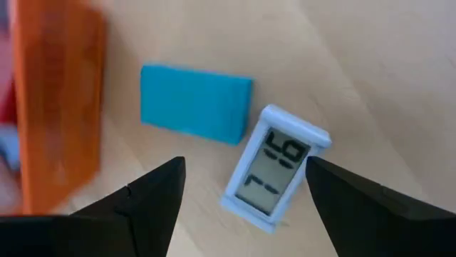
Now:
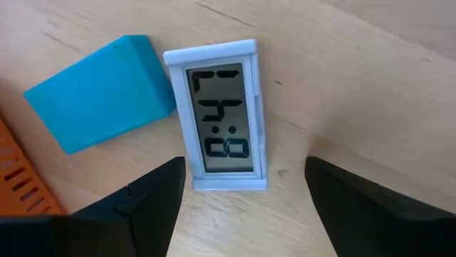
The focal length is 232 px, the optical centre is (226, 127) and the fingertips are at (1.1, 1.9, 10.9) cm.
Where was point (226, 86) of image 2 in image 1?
[289, 152]
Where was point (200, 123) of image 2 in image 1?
[254, 163]
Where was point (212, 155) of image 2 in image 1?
[247, 187]
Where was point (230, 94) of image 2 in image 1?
[288, 159]
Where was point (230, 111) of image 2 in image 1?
[280, 169]
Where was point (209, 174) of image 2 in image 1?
[235, 198]
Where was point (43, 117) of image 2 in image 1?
[145, 88]
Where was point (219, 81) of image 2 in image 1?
[287, 146]
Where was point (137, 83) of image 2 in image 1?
[231, 114]
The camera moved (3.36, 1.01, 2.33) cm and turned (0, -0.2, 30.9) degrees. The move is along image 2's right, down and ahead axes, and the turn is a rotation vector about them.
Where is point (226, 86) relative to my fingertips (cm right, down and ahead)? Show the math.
Match in image 1: (289, 152)
Lens distortion: small
Corrected for the turn = (289, 152) rotated by (0, 0.2, -30.9) degrees = (294, 116)
Parallax in x = 294 - 226 = 68 px
Pixels from centre = 294 - 226 = 68 px
Depth = (focal length * move right - pixels from centre * move ahead) / parallax = (232 * 3.36 - 68 * 2.33) / 68 = (779.52 - 158.44) / 68 = 621.08 / 68 = 9.1 cm
Right of the camera = (x - centre x) * depth / focal length = (226 - 226) * 9.1 / 232 = 0.0 cm
Down from the camera = (y - centre y) * depth / focal length = (86 - 127) * 9.1 / 232 = -1.6 cm
Offset = (right, down, depth) - fingertips = (0.0, -1.6, 9.1) - (1.1, 1.9, 10.9) = (-1.1, -3.5, -1.8) cm
If I closed now, would that point be between the fingertips? no
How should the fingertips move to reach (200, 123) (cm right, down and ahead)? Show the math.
Match in image 1: (254, 163)
Lens distortion: small
Corrected for the turn = (254, 163) rotated by (0, 0.2, -30.9) degrees = (269, 143)
Parallax in x = 269 - 200 = 69 px
Pixels from centre = 269 - 226 = 43 px
Depth = (focal length * move right - pixels from centre * move ahead) / parallax = (232 * 3.36 - 43 * 2.33) / 69 = (779.52 - 100.19) / 69 = 679.33 / 69 = 9.8 cm
Right of the camera = (x - centre x) * depth / focal length = (200 - 226) * 9.8 / 232 = -1.1 cm
Down from the camera = (y - centre y) * depth / focal length = (123 - 127) * 9.8 / 232 = -0.2 cm
Offset = (right, down, depth) - fingertips = (-1.1, -0.2, 9.8) - (1.1, 1.9, 10.9) = (-2.2, -2.1, -1.1) cm
If I closed now, would that point be between the fingertips? no
